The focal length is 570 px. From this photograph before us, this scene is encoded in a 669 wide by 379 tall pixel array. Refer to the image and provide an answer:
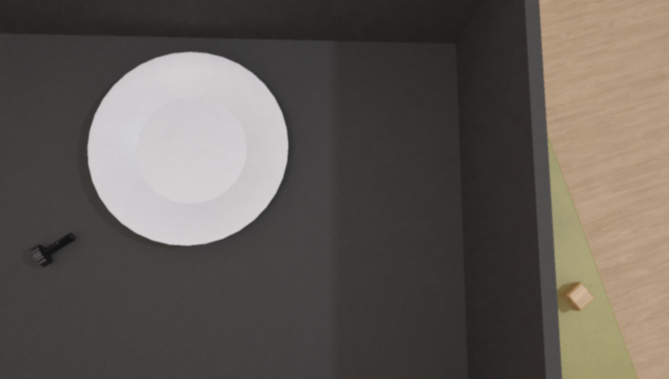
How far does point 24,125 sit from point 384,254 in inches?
13.57

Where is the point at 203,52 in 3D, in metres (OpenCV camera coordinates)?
(-0.122, -0.128, 0.535)

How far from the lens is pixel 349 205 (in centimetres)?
52.0

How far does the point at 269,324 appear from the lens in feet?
1.638

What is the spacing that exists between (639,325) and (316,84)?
1.257 metres

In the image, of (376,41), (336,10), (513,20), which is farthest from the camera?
(376,41)

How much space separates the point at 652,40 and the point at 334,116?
4.498ft

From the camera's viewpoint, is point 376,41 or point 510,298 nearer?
point 510,298

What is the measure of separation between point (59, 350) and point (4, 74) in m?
0.253

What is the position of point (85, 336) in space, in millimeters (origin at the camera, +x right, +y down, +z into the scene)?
(-213, 126, 489)

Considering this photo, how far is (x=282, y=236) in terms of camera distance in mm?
512

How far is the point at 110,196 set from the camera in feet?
1.618

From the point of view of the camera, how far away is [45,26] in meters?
0.512

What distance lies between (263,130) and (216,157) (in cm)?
4.9

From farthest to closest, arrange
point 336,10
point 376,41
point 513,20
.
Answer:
1. point 376,41
2. point 336,10
3. point 513,20

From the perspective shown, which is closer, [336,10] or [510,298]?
[510,298]

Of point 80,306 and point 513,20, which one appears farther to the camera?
point 80,306

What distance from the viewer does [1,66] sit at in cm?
52.2

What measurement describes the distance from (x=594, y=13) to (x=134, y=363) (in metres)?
1.513

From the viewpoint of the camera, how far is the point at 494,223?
0.436 metres

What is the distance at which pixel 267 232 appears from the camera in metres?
0.512

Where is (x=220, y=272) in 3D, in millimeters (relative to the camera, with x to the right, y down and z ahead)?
(-100, 73, 504)

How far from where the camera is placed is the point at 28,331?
487 mm
